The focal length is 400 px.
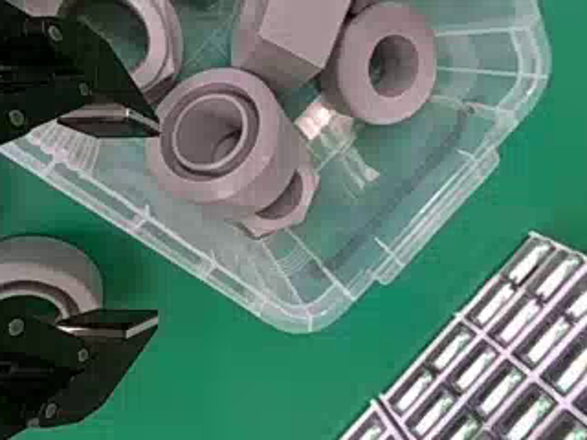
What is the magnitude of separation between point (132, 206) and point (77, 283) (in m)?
0.135

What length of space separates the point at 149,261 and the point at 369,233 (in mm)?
208

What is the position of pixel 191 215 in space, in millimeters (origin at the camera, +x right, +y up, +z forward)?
(-69, 3, 280)

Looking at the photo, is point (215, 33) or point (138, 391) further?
point (138, 391)

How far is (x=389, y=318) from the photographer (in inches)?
20.28

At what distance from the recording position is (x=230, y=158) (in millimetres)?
264

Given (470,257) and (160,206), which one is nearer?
(160,206)

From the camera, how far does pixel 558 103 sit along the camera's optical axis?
483 millimetres

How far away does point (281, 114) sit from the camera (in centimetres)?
26.9

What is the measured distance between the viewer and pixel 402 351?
54.5 centimetres

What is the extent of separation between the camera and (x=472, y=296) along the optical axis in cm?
55.4

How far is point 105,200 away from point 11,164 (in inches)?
6.66

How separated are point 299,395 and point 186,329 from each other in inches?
7.33

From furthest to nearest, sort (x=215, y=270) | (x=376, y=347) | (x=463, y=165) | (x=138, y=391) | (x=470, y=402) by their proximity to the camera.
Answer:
(x=376, y=347) → (x=470, y=402) → (x=138, y=391) → (x=463, y=165) → (x=215, y=270)

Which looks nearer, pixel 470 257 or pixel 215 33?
pixel 215 33

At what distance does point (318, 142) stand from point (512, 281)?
34.4 cm

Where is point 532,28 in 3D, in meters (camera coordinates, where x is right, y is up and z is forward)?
(0.163, 0.131, 0.256)

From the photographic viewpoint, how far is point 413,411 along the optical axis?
1.677 feet

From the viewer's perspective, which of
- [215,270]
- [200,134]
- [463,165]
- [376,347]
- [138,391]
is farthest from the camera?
[376,347]

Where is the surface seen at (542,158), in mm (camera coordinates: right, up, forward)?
(336, 83, 507)

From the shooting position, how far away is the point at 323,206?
1.220 ft

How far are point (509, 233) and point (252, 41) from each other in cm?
45.2

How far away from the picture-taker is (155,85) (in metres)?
0.282
